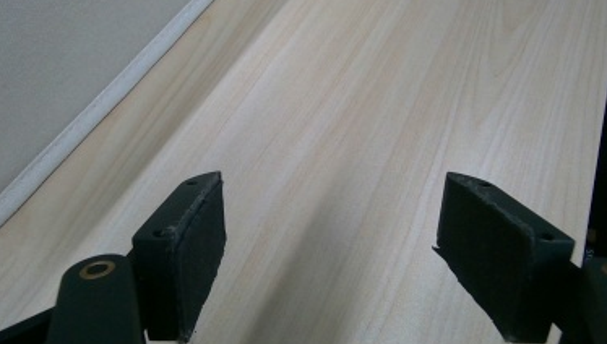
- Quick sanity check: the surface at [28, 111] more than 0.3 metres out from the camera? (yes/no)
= no
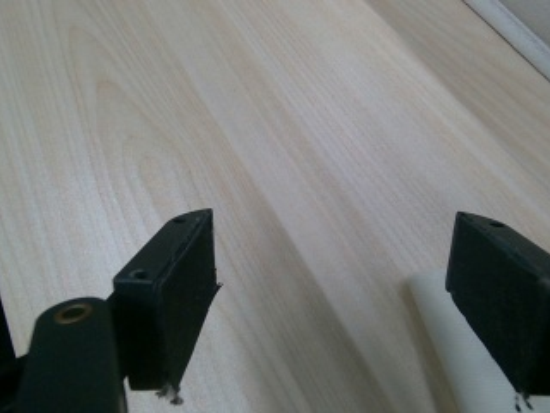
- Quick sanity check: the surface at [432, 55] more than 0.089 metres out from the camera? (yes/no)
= yes
